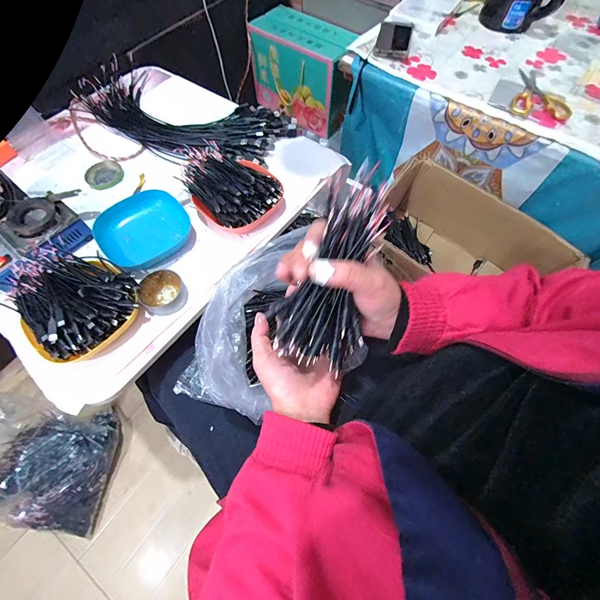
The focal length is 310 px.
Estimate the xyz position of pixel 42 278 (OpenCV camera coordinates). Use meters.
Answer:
(-0.347, -0.029, 0.414)

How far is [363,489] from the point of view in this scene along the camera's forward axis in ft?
0.677

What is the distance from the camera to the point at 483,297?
311 millimetres

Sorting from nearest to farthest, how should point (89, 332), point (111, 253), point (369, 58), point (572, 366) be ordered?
point (572, 366) < point (89, 332) < point (111, 253) < point (369, 58)

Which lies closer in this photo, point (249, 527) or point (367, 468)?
point (367, 468)

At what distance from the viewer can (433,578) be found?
0.488 ft

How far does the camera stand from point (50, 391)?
0.405 m

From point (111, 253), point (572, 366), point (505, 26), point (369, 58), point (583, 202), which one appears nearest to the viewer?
point (572, 366)

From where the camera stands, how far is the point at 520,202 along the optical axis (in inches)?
27.69

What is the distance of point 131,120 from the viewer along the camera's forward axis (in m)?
0.627

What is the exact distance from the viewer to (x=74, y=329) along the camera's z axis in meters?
0.381

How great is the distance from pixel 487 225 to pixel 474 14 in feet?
1.833

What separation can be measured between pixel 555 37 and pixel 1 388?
1626 millimetres

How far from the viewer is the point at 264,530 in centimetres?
24.5

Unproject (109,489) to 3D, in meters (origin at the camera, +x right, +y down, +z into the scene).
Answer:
(-0.488, 0.486, 0.787)

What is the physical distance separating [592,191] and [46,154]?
107.8 centimetres

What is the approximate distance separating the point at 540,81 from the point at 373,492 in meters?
0.911

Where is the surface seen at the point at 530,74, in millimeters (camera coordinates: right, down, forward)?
(516, -506, 688)

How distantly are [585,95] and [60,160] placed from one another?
107.5 centimetres

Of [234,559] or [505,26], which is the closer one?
[234,559]

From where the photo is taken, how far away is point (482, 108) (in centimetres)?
63.5

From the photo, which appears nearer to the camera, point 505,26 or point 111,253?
point 111,253

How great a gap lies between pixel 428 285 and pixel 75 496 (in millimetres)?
932
